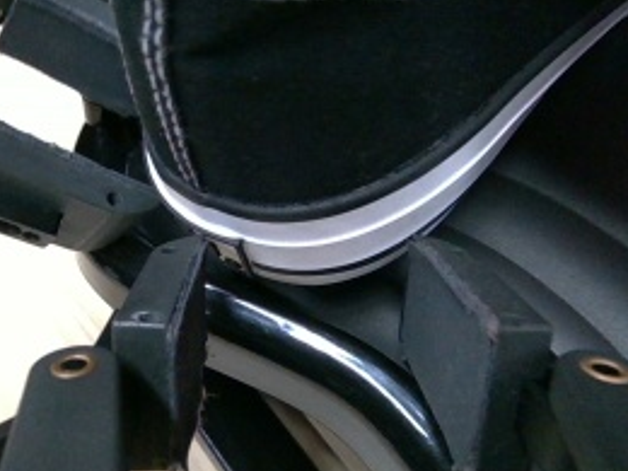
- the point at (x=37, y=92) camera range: 327 mm
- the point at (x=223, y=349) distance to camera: 106 mm
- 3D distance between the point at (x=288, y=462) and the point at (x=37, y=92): 280 mm
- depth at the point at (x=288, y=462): 200 mm
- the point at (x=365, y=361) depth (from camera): 95 mm
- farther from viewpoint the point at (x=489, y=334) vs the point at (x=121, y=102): the point at (x=121, y=102)
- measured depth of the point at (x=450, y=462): 85 mm
